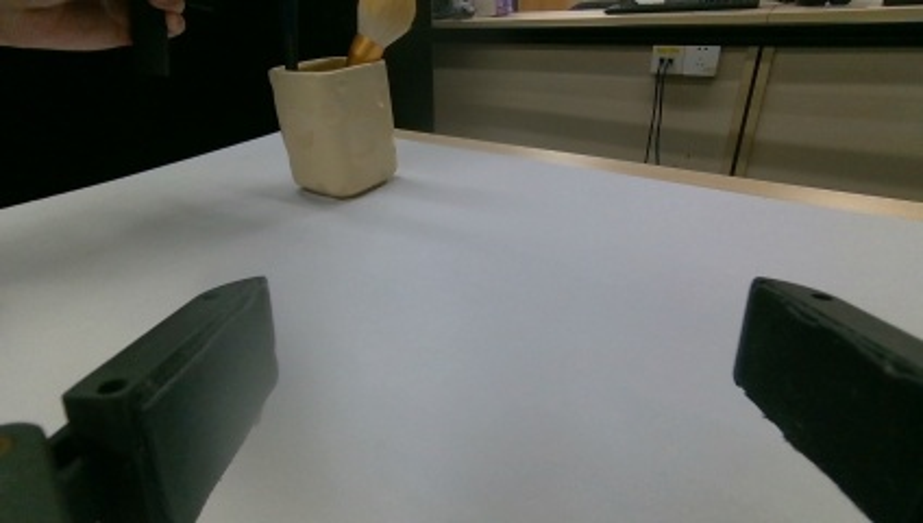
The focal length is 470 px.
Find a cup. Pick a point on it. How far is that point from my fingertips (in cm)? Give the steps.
Where the fingertips would meet: at (497, 297), depth ≈ 11.2 cm
Cup: at (334, 125), depth ≈ 38.5 cm
Ahead = object depth − fingertip depth = 38.5 − 11.2 = 27.3 cm
Right of the fingertips ≈ -11.1 cm
Down from the fingertips ≈ -12.0 cm
Straight-line distance = √(ahead² + right² + down²) = √(27.3² + (-11.1)² + (-12.0)²) = 31.8 cm
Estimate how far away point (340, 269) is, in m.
0.316
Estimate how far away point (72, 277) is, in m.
0.325
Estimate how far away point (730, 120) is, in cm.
128.7
